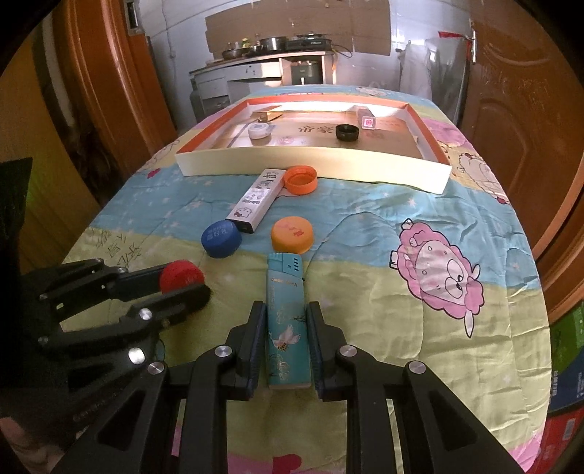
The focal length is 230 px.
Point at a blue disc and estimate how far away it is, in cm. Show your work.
Location: (222, 237)
Endpoints: (204, 249), (238, 230)
Apparent size = √((238 - 204)² + (249 - 230)²) = 39 px
Real size ≈ 2.9 cm
Depth = focal length × real size / apparent size = 230 × 2.9 / 39 = 17.1 cm
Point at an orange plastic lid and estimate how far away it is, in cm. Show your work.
Location: (292, 236)
Endpoints: (271, 235), (313, 235)
Apparent size = 313 - 271 = 42 px
Real size ≈ 2.9 cm
Depth = focal length × real size / apparent size = 230 × 2.9 / 42 = 15.9 cm
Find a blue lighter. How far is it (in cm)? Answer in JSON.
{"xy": [287, 344], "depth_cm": 10.7}
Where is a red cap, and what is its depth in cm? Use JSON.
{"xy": [179, 274], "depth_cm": 12.8}
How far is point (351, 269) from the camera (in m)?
0.14
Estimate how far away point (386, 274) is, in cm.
13.7
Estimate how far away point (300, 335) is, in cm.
11.1
